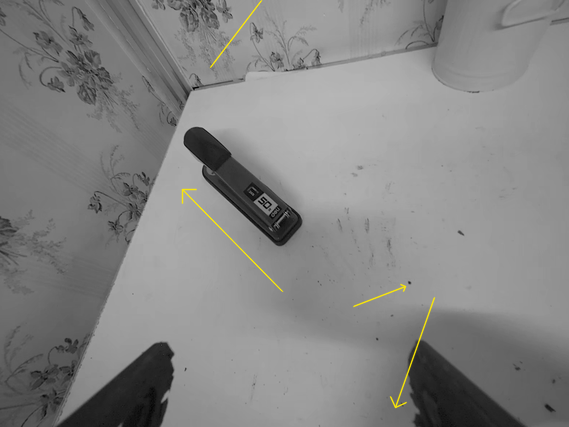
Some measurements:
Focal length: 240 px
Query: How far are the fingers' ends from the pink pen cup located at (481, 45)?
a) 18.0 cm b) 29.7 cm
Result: b)
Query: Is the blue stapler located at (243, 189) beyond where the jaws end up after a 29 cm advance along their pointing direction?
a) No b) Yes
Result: a)
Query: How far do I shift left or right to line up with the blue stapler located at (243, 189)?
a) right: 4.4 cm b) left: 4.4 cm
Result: b)
